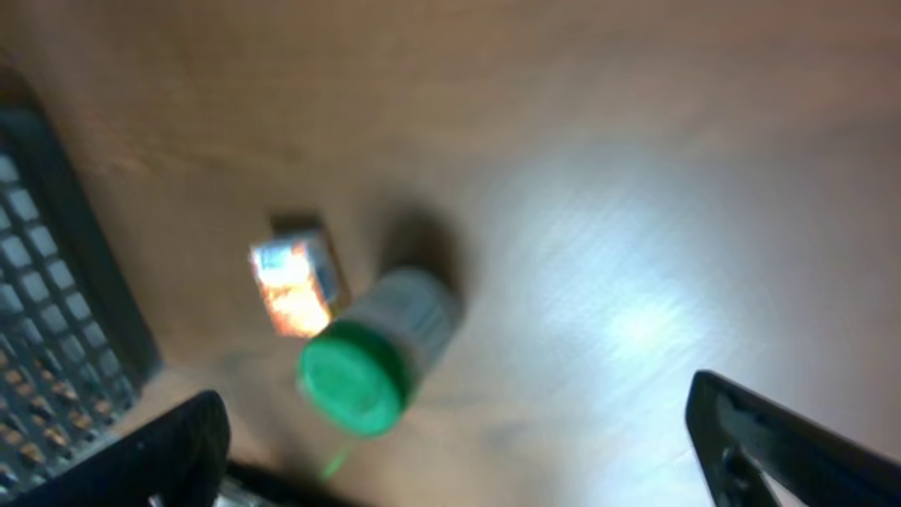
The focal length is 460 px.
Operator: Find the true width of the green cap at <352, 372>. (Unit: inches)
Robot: Approx. 2.5 in.
